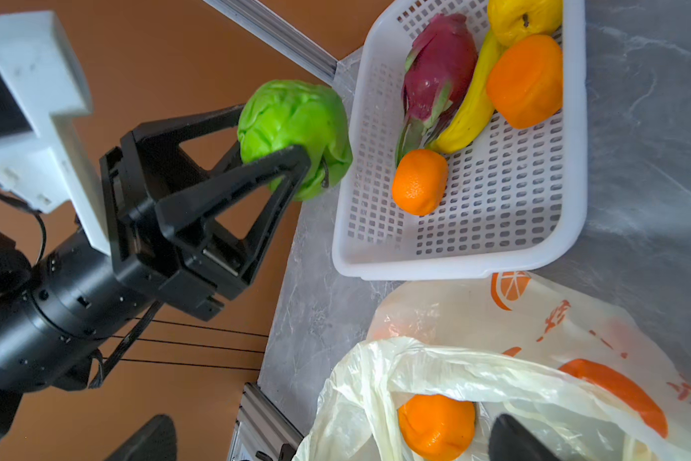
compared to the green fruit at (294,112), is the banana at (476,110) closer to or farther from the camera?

farther

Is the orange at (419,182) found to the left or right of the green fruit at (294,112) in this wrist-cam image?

right

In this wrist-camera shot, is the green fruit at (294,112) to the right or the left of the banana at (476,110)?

left

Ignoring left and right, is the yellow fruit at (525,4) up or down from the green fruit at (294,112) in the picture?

up

